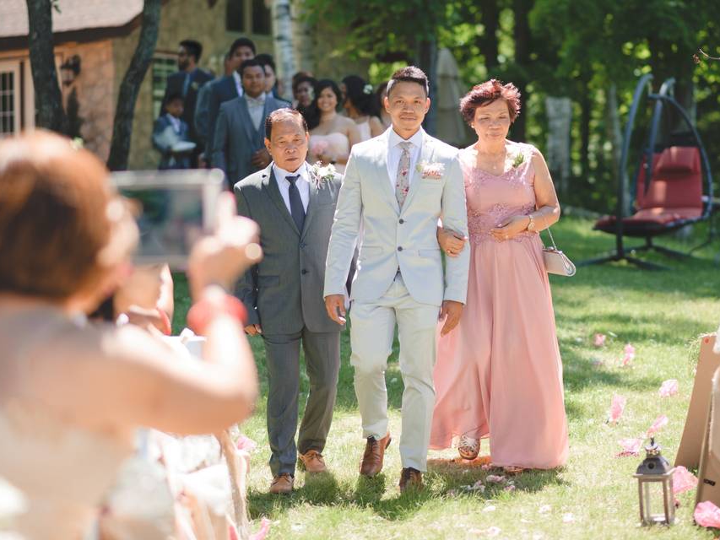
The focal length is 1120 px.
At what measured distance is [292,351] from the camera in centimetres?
588

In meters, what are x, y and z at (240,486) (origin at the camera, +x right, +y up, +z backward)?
(-0.45, -0.81, -4.23)

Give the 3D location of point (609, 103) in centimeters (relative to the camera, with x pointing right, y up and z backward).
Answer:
(586, 392, -2640)

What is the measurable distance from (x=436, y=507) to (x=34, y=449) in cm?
360

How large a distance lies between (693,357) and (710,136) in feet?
86.0

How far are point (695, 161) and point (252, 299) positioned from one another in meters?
11.3

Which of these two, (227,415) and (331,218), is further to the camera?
(331,218)

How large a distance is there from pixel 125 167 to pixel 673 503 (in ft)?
32.9

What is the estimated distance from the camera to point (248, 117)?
9.64 meters

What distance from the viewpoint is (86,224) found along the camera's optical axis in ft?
6.43

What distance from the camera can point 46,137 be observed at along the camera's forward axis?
2.04 metres

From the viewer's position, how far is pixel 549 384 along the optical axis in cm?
616

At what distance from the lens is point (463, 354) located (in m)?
6.27

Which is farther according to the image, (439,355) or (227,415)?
(439,355)

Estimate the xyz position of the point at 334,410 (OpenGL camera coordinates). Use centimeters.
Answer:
(-17, -95, -756)

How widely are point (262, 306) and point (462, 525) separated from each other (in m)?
1.55

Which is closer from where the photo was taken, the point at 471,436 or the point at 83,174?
the point at 83,174

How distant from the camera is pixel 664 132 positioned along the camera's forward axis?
20.5 meters

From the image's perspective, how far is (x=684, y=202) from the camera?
1578 cm

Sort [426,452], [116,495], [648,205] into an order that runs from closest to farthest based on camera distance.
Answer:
[116,495]
[426,452]
[648,205]

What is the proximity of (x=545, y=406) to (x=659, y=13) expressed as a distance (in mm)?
13659

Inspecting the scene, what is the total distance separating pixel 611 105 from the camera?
26.2 metres

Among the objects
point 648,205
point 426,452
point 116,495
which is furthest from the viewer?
point 648,205
